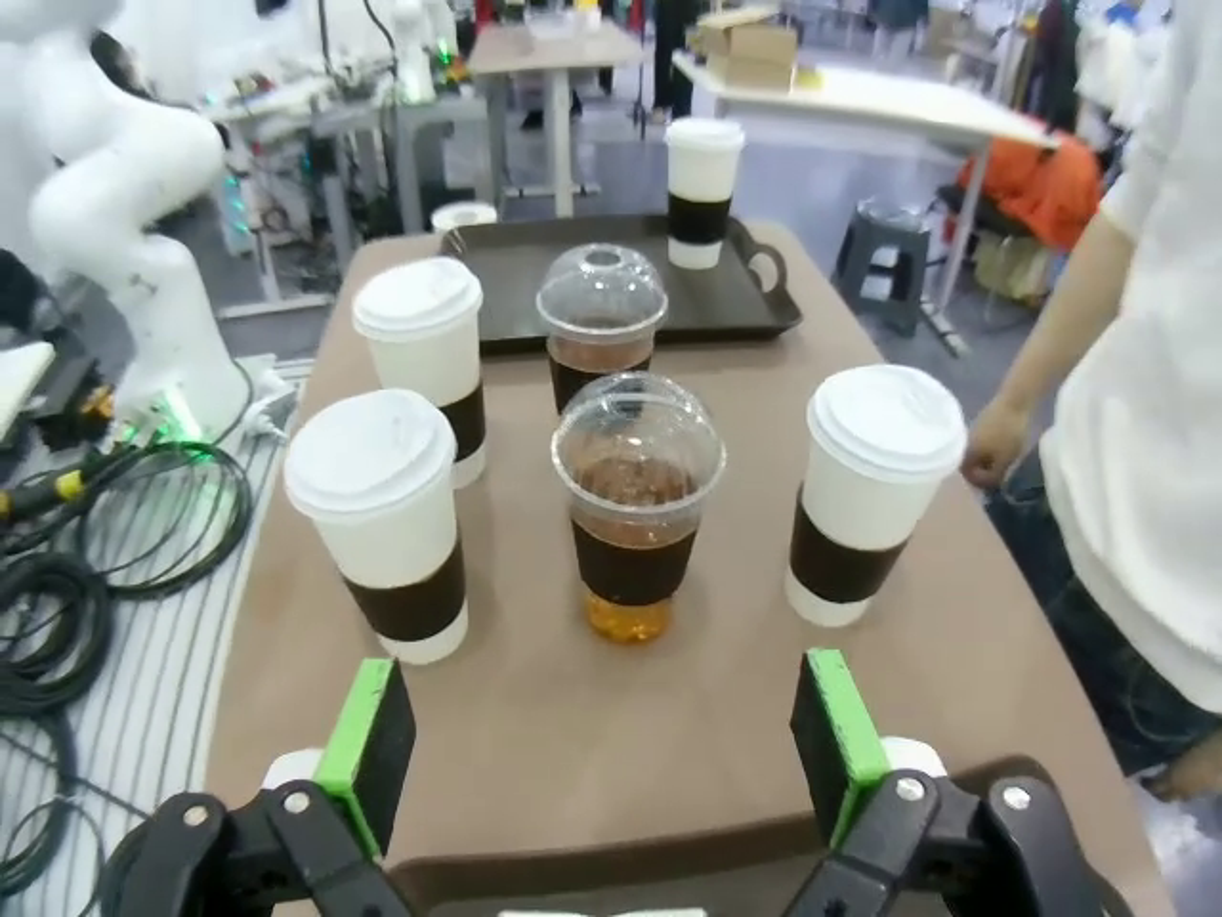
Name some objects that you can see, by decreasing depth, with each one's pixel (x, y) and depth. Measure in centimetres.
orange jacket: [1054, 193], 218.7 cm
gray plastic stool: [873, 226], 218.4 cm
white table: [501, 52], 208.7 cm
white paper cup: [447, 218], 193.9 cm
white table: [944, 113], 171.8 cm
cardboard box: [741, 46], 151.9 cm
black serving tray: [745, 297], 75.6 cm
white paper cup: [703, 155], 68.9 cm
clear plastic cup: [602, 308], 43.5 cm
white paper cup: [417, 319], 41.8 cm
clear plastic cup: [638, 457], 33.6 cm
white paper cup: [884, 438], 33.4 cm
white paper cup: [371, 472], 31.1 cm

